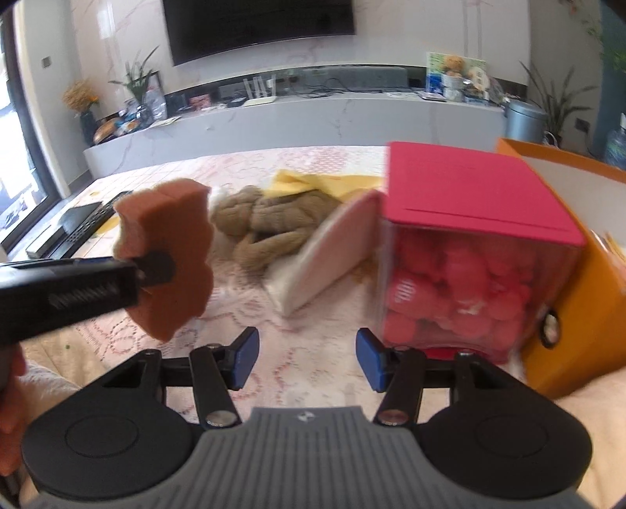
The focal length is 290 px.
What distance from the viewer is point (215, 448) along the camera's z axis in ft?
0.157

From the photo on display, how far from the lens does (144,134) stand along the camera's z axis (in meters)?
1.720

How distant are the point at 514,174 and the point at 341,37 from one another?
176.9 centimetres

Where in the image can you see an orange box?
(579, 313)

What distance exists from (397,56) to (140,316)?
1893 millimetres

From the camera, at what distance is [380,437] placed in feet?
0.170

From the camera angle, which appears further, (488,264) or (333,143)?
(333,143)

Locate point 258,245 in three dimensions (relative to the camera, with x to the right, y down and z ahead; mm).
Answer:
(-44, -16, 246)

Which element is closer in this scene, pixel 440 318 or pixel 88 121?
pixel 440 318

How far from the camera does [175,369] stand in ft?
0.264

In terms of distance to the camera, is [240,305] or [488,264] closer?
[488,264]

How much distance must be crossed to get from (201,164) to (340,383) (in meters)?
0.511

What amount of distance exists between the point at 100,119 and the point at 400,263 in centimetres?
283.0

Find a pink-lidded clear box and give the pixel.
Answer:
[470,255]

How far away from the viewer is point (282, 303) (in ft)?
0.718

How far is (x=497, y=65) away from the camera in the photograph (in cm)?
125.1

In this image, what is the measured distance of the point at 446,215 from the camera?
13.0cm

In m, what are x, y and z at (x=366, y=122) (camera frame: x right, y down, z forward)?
(0.319, -0.804, 1.508)

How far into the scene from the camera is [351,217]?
209 mm

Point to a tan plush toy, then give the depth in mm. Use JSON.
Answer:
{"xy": [274, 223], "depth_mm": 254}
